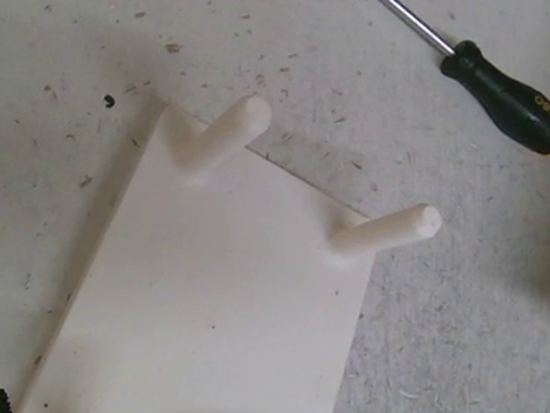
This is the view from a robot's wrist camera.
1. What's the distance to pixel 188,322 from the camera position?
9.3 in
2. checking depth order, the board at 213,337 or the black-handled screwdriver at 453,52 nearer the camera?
the board
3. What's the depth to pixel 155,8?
10.7 in
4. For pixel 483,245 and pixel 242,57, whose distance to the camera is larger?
pixel 483,245
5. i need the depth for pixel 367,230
9.7 in
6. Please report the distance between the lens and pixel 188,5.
11.0 in
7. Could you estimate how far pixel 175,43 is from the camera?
10.7 in
